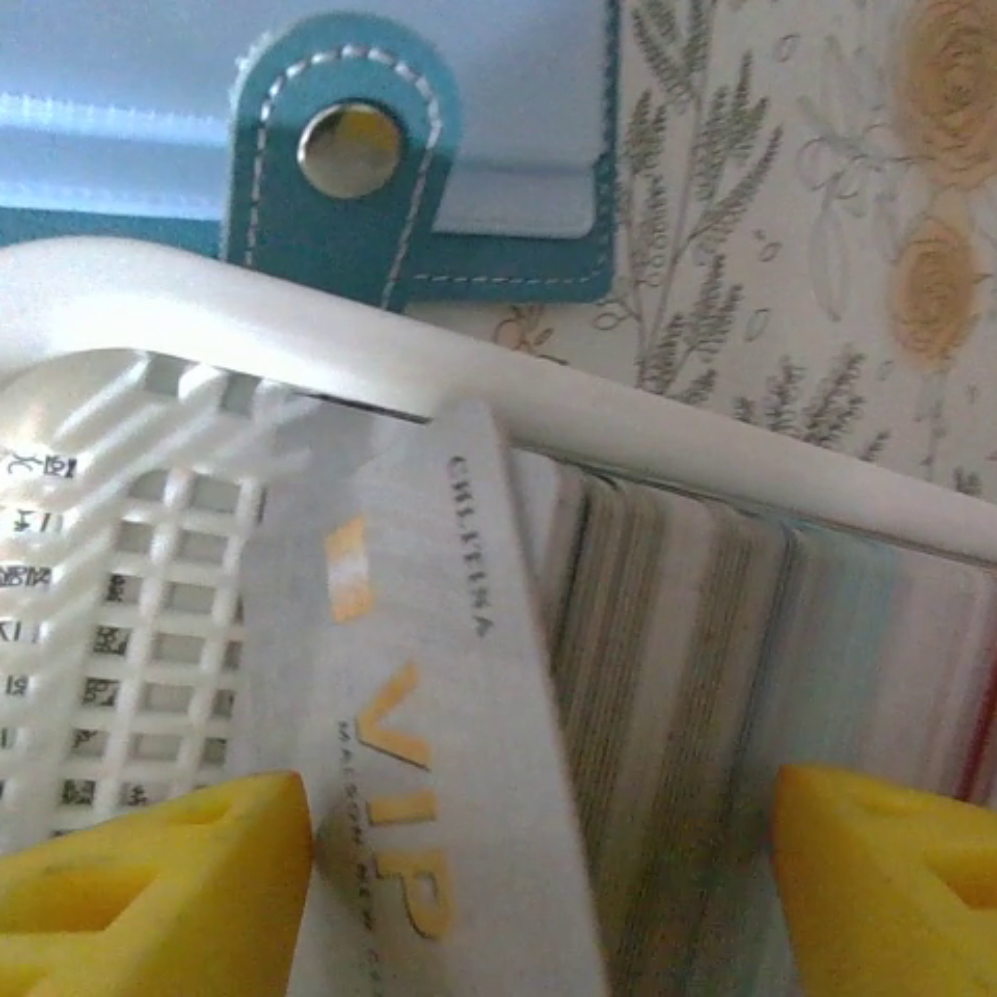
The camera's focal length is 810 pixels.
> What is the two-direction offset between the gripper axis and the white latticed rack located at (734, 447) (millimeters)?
Go 24 mm right and 35 mm up.
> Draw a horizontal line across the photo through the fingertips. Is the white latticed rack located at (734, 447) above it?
Yes.
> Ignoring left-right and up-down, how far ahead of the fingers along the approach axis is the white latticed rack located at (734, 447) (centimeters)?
Something like 2.5 cm.
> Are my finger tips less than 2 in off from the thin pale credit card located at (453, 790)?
yes
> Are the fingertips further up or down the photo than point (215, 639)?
The fingertips are further down in the photo.
